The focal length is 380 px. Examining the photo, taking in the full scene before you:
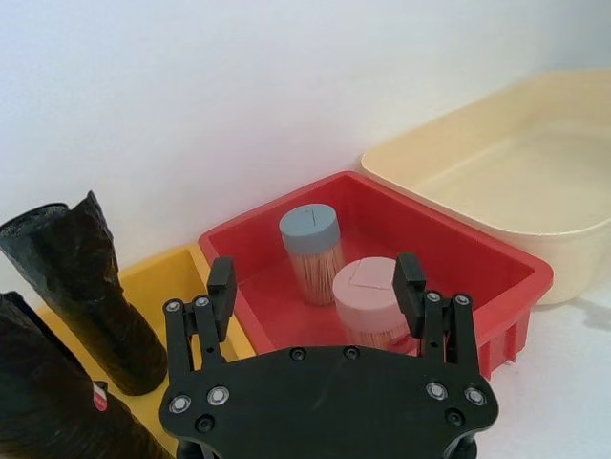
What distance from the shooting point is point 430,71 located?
16.83 inches

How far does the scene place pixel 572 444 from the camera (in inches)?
8.36

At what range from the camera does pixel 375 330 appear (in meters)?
0.224

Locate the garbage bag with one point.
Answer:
[44, 411]

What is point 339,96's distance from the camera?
392 mm

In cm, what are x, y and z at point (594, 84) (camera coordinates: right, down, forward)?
(34.8, -16.8, 45.1)

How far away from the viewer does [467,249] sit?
0.276 metres

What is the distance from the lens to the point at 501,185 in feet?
1.419

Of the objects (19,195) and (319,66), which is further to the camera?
(319,66)

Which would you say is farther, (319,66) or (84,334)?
(319,66)

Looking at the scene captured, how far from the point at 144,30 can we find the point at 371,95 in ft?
0.750

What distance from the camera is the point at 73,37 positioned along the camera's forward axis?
28.3 cm

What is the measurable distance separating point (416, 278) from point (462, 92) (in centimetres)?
37.8

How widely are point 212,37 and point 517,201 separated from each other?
0.346 metres

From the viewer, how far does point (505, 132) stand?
49.9 centimetres

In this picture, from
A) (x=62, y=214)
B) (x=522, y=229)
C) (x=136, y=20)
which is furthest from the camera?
(x=522, y=229)

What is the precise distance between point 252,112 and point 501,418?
0.314 metres

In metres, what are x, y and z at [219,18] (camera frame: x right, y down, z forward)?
(-0.075, -0.175, 0.319)
